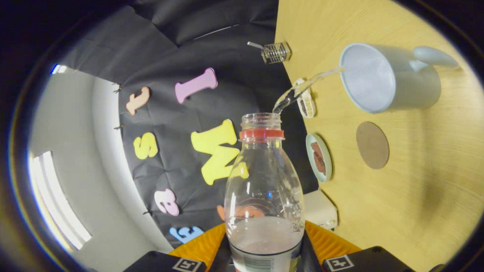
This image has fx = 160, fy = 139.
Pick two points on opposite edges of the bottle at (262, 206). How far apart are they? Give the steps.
Actual span ≈ 5.4 cm
Edges: (224, 206), (303, 206)
Span in pixels = 303 − 224 = 79 px
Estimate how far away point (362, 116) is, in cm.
23.2
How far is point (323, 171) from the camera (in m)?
0.517
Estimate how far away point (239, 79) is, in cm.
74.1
